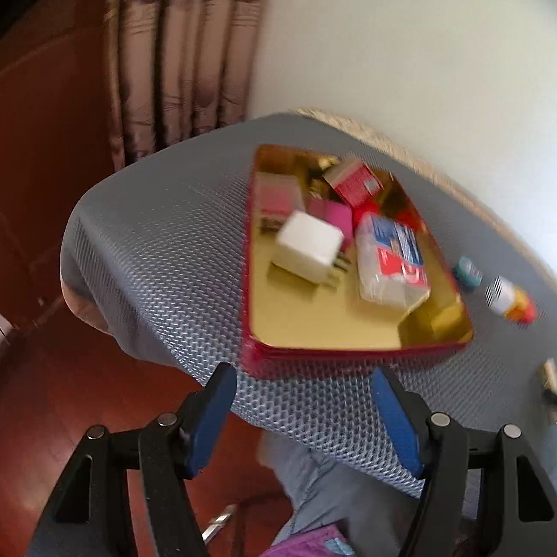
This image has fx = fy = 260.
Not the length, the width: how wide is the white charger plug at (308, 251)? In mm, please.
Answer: 50
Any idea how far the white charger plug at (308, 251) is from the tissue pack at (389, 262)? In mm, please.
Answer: 69
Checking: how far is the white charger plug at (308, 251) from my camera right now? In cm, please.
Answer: 20.1
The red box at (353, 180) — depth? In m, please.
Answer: 0.251
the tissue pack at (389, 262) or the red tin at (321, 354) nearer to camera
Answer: red tin
